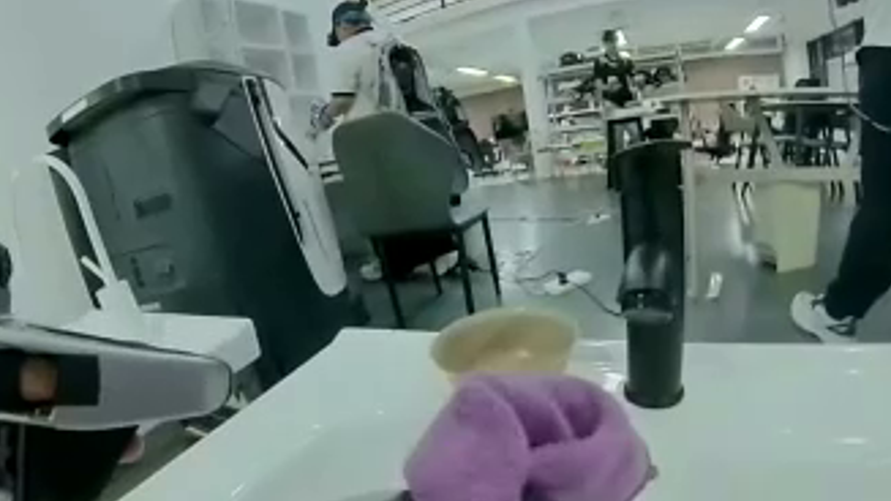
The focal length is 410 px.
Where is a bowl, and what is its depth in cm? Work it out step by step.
Pixel: (502, 341)
Endpoints: (431, 350), (577, 335)
Apparent span = sqrt((577 - 431)^2 + (350 - 335)^2) = 147 px
True span ≈ 12.2 cm
Depth = focal length * true span / apparent span = 410 * 12.2 / 147 = 34.0 cm
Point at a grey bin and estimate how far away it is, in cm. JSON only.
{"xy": [186, 208], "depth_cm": 83.8}
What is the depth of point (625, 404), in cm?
28.4
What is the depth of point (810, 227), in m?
1.366
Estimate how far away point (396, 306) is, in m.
1.541
